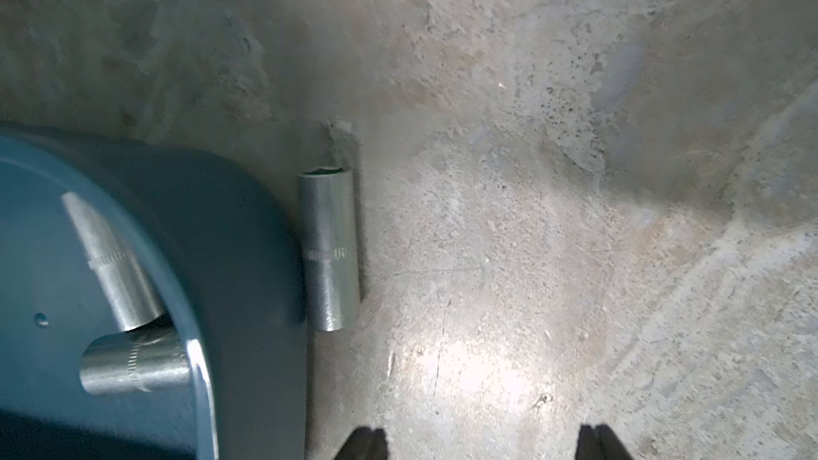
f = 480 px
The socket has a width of 16 mm.
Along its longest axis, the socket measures 47 mm.
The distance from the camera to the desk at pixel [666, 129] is 138 mm.
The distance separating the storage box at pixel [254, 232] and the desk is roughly 120 mm.
